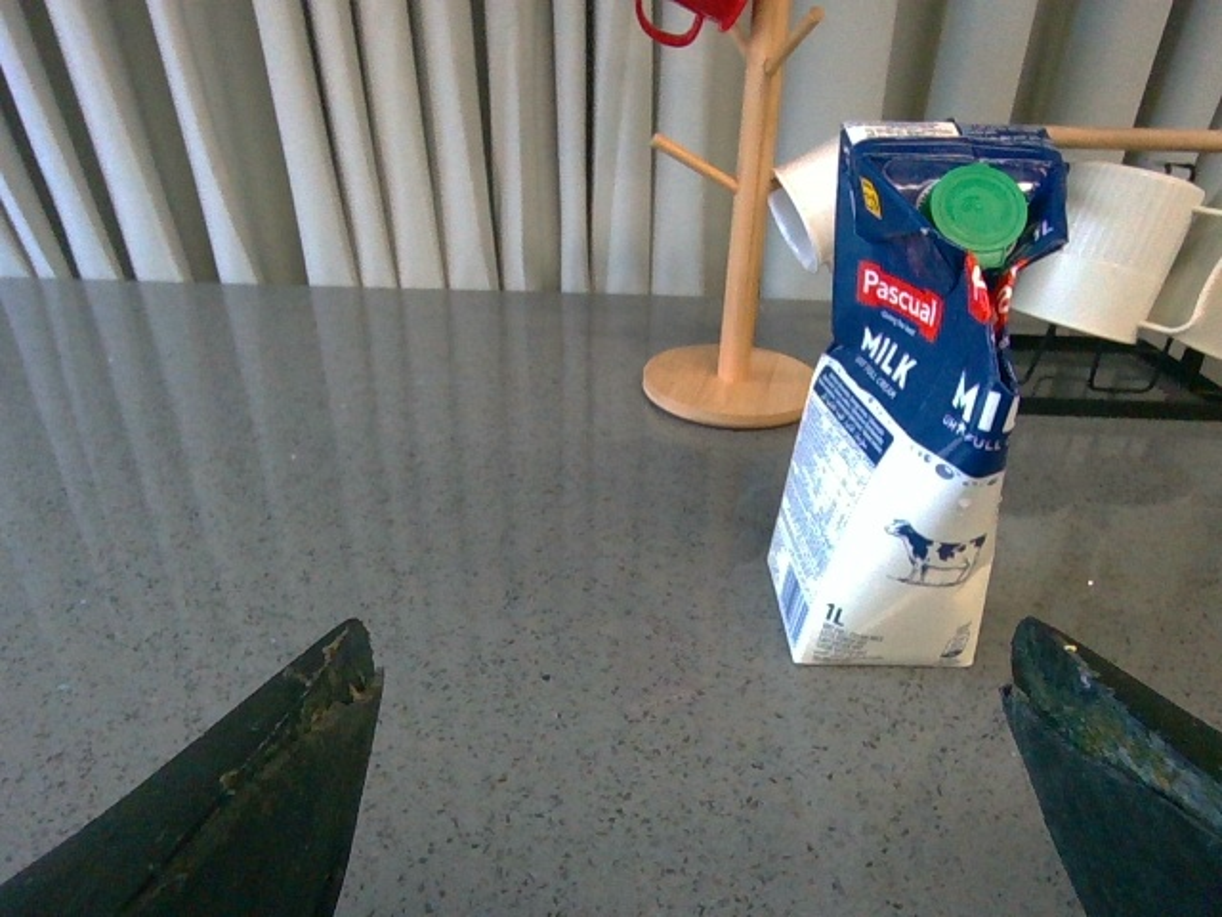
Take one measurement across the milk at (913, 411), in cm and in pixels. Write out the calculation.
True size ≈ 19.7 cm
Edge pixels: (870, 663), (963, 129)
Size in the image = √((963 - 870)² + (663 - 129)²) = 542 px
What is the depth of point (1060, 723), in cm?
8.7
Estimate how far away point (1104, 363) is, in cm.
58.9
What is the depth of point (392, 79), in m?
0.643
